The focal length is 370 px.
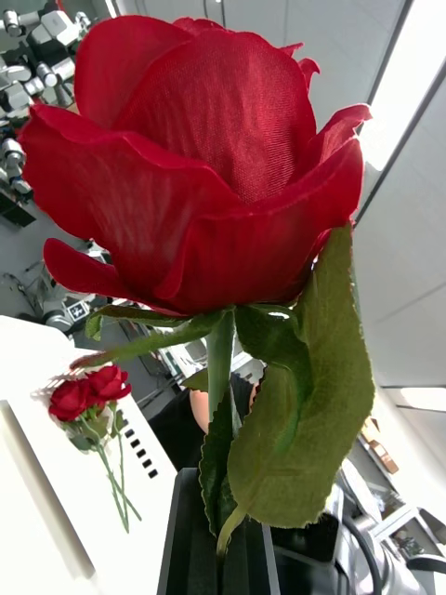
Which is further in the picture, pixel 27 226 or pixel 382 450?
pixel 382 450

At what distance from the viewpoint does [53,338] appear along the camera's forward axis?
0.92m

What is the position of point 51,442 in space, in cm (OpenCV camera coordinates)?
(-29.8, 25.4, 63.6)

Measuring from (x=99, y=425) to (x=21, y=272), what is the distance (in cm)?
277.3

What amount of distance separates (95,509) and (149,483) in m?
0.16

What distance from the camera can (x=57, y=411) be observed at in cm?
67.1

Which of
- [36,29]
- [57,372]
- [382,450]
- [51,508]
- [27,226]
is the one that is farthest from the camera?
[382,450]

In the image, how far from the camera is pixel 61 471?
0.61 metres

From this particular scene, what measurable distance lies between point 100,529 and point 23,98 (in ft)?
8.40

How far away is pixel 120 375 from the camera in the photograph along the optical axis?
2.391ft

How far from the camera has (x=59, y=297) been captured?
2107 millimetres

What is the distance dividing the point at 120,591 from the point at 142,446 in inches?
10.53

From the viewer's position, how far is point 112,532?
632 mm

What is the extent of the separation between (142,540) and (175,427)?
0.47m

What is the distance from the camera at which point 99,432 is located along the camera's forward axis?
745 millimetres

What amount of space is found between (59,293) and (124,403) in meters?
1.45

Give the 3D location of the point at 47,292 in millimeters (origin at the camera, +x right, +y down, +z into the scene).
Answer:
(-975, -30, 2045)

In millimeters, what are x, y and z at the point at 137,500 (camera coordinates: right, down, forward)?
(-176, 427, 760)

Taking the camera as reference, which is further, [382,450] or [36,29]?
[382,450]

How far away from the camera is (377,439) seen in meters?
5.43

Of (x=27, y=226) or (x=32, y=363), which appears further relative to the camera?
(x=27, y=226)

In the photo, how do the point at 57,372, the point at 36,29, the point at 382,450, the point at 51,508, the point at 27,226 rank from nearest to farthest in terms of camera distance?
the point at 51,508 < the point at 57,372 < the point at 36,29 < the point at 27,226 < the point at 382,450

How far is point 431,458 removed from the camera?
5.22m
